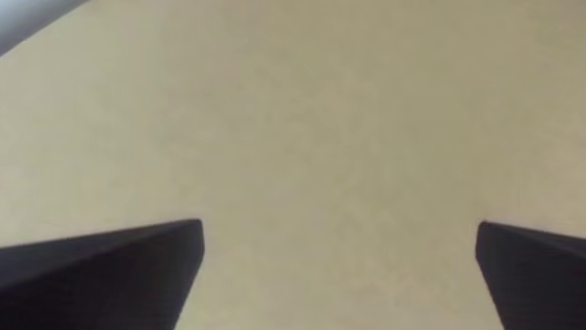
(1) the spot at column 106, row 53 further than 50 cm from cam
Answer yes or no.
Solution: No.
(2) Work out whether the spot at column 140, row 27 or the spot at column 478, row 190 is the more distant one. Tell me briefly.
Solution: The spot at column 140, row 27 is farther.
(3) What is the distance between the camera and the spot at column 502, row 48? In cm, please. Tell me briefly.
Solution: About 34.8 cm from the camera.
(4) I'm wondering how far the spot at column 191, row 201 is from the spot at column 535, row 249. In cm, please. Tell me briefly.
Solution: Roughly 21.5 cm.
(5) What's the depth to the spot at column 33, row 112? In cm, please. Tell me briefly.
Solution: 29.0 cm.
